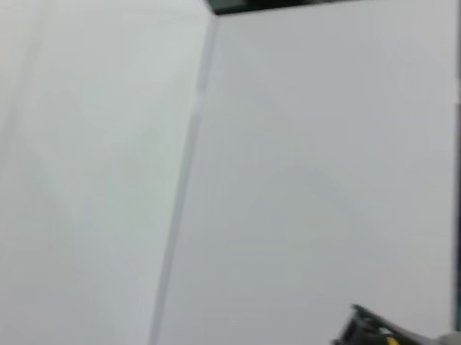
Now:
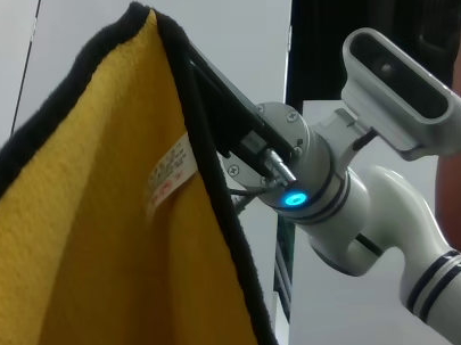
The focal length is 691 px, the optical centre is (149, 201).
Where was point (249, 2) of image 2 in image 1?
[412, 63]
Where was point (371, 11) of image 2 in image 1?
out of view
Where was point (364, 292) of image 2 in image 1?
out of view
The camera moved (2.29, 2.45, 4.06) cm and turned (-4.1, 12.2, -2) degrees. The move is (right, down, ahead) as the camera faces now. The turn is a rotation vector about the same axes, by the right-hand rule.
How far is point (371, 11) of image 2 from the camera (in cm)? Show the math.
In image 1: out of view, so can't triangulate
Depth by eye ≈ 316.5 cm
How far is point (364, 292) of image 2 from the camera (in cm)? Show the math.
In image 1: out of view, so can't triangulate
Depth by eye ≈ 125.1 cm
